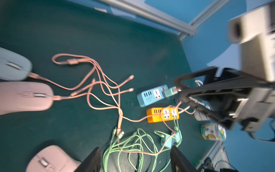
Query: What's the approach distance from the fingertips to the blue power strip located at (150, 96), in metres? Reply in plain English.
Result: I'd say 0.258 m.
Query: Right or left: which way to slide the gripper toward the blue power strip located at (150, 96)? Reply in plain English.
Result: Right!
